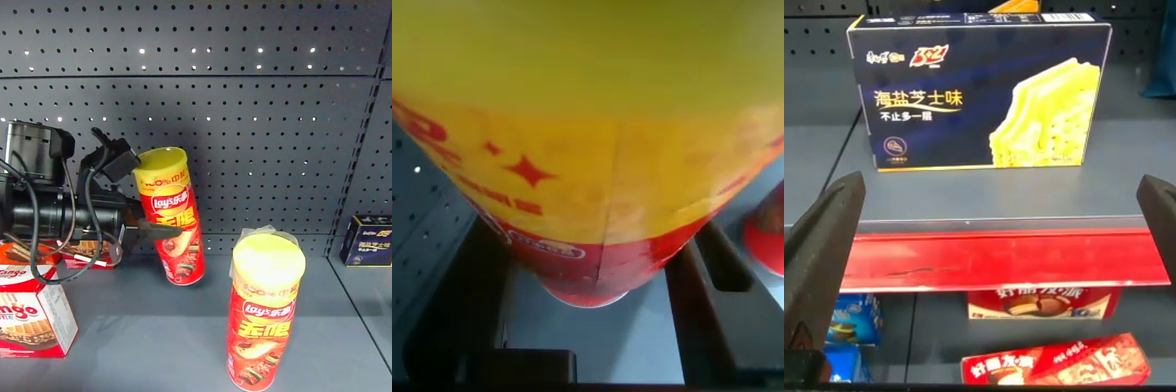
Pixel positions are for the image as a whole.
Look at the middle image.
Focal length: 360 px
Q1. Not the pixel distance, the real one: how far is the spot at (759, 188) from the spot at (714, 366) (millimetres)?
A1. approx. 270 mm

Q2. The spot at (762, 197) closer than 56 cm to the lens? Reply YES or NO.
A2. YES

